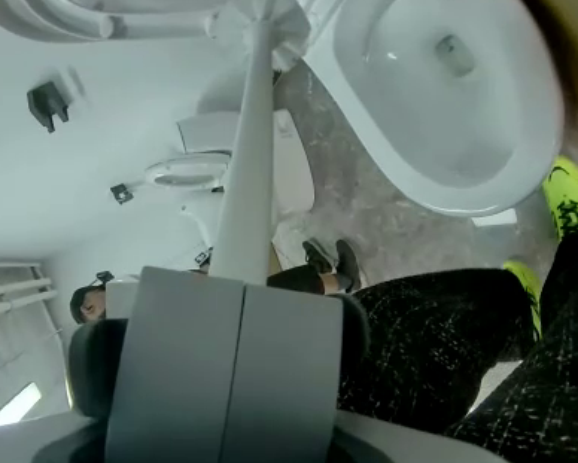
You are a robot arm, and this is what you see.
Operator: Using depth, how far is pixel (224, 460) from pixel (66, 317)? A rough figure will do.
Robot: 3729 millimeters
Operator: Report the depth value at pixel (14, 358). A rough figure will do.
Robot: 1014 millimeters
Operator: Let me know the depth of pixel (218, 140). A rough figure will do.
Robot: 1090 millimeters
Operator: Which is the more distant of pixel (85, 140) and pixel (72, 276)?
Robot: Pixel (72, 276)
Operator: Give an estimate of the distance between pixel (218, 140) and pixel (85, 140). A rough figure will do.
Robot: 726 millimeters
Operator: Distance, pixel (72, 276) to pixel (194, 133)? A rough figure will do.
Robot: 2819 millimeters
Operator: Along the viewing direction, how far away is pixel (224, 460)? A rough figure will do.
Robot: 44 millimeters
